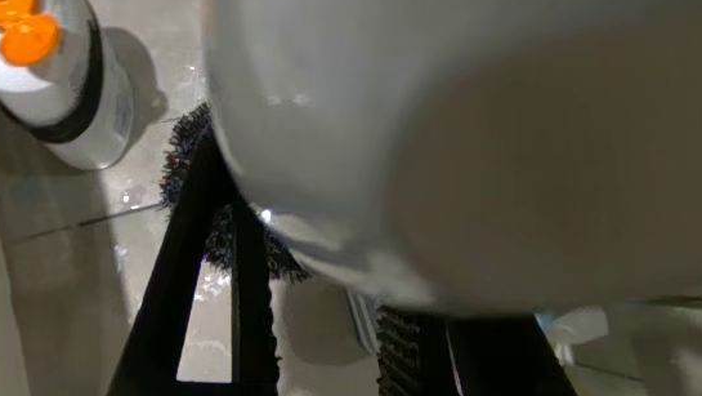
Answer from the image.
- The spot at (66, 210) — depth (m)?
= 0.610
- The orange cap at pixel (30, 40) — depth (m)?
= 0.357
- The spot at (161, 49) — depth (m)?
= 0.635
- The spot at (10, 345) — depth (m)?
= 0.573
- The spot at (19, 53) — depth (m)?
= 0.358
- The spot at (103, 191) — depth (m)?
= 0.616
